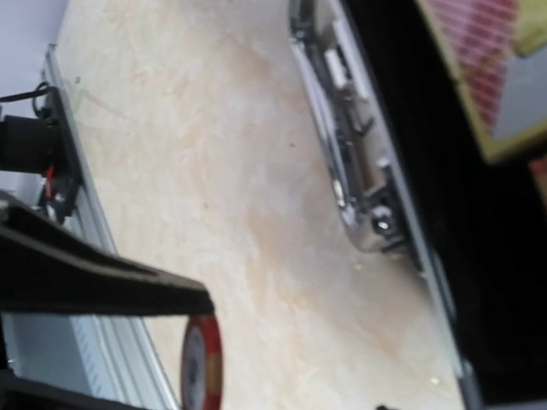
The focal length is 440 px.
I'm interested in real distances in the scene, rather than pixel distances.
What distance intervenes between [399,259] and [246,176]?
0.091 meters

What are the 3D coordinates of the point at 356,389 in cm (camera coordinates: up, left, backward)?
(-6.8, -3.2, -15.2)

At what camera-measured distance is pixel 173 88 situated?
0.886 feet

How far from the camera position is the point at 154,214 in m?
0.281

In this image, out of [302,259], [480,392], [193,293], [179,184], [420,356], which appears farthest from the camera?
[179,184]

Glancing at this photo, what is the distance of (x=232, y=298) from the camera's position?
8.35 inches

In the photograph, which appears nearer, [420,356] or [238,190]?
[420,356]

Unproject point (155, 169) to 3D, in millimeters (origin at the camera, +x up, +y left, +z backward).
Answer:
(24, 75, -282)

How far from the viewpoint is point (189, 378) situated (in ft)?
0.398

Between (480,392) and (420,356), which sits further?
(420,356)

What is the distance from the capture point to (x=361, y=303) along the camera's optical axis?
0.153m

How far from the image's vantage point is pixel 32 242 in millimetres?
90

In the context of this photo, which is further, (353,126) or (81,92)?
(81,92)

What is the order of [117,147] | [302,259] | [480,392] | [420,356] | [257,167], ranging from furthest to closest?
[117,147] → [257,167] → [302,259] → [420,356] → [480,392]

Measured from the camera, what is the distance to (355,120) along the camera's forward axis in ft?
0.515

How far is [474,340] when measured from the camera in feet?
0.290

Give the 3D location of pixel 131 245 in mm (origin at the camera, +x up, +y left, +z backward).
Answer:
(-29, 100, -308)

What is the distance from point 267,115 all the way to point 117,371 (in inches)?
9.52

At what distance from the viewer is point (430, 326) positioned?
132 mm

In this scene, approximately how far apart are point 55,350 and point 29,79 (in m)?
0.411

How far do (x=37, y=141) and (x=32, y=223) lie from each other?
36.7cm

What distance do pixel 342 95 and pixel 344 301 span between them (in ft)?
0.253

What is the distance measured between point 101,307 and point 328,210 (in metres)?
0.097
